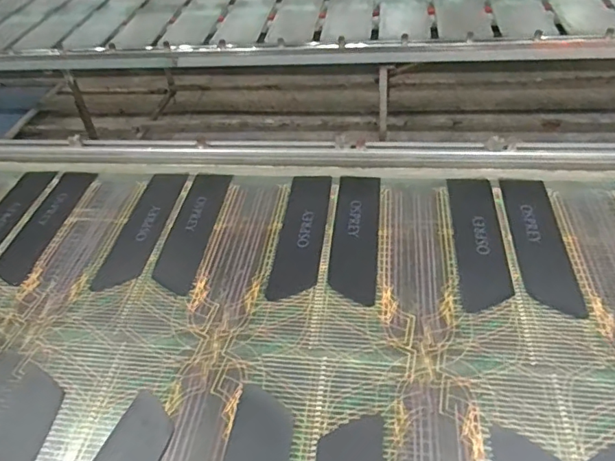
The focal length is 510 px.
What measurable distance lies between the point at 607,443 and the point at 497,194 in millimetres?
617

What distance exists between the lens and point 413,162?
1384 millimetres

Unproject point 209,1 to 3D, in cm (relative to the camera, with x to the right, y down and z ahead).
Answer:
(-47.5, -110.1, 246.5)

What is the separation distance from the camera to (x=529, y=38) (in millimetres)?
1873

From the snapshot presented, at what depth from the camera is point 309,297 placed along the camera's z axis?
1.042 meters

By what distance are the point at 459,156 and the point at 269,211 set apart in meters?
0.534

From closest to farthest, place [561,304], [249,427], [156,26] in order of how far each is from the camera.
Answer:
[249,427] < [561,304] < [156,26]

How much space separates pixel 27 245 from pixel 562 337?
1178mm

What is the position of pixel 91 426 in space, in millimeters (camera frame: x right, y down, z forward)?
(-367, 333, 866)

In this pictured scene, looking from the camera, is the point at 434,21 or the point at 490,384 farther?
the point at 434,21

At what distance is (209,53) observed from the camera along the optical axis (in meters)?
2.062

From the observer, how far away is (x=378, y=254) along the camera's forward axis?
3.685ft

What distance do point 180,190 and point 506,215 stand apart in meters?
0.797

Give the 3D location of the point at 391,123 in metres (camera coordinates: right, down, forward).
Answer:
(0.451, -0.577, 2.781)

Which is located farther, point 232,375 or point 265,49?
point 265,49

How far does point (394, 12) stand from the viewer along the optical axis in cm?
224.0

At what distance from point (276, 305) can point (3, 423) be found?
52.4 centimetres

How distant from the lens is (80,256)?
1.172 m

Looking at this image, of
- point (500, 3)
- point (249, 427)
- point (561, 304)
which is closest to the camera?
point (249, 427)

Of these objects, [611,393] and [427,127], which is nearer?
[611,393]

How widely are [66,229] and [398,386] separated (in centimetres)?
85.8

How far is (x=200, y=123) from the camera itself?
2.796 meters

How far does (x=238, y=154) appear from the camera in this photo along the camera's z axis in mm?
1429
